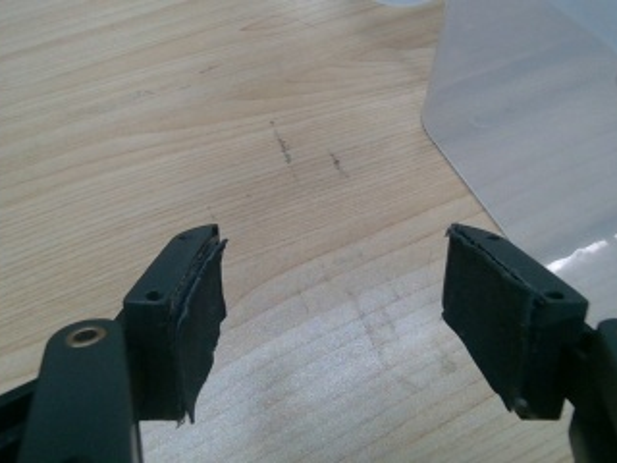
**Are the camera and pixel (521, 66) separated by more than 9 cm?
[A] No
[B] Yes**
[B] Yes

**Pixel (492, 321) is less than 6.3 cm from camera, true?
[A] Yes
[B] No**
[B] No

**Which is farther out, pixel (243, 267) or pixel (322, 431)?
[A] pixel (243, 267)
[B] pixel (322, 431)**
[A] pixel (243, 267)

